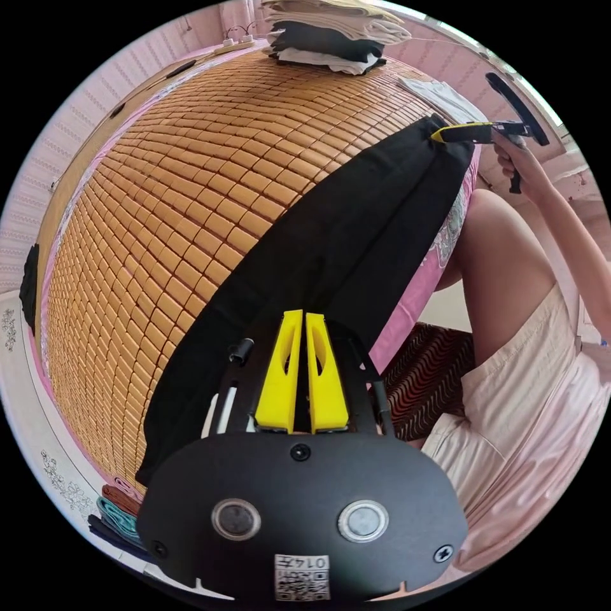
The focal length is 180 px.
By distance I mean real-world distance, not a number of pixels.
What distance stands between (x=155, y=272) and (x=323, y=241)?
0.265 metres

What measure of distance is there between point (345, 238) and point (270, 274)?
10.2 centimetres

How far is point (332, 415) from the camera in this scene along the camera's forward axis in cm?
6.2

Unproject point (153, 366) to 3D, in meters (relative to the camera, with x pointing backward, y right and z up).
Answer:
(-0.221, -0.254, -0.089)

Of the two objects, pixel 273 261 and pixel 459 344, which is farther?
pixel 459 344

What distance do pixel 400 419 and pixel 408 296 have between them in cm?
36.1

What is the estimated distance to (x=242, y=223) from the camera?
0.223 meters

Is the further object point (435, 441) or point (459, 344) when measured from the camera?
point (459, 344)

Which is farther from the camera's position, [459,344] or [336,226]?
[459,344]

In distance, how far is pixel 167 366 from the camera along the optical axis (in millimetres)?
209

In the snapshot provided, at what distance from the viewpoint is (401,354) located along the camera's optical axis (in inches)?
22.12

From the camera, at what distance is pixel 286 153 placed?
21.5cm

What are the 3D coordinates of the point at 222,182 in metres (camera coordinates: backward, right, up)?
(-0.217, -0.134, 0.201)

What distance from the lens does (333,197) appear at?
0.210 meters

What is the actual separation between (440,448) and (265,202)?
19.39 inches

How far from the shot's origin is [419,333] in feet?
1.795

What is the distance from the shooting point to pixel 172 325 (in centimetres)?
22.3

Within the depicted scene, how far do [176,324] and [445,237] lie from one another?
46.2 centimetres

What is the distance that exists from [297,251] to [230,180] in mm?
168

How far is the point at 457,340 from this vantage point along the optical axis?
0.381 meters

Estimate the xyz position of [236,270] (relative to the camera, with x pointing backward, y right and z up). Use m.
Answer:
(-0.213, -0.091, 0.053)
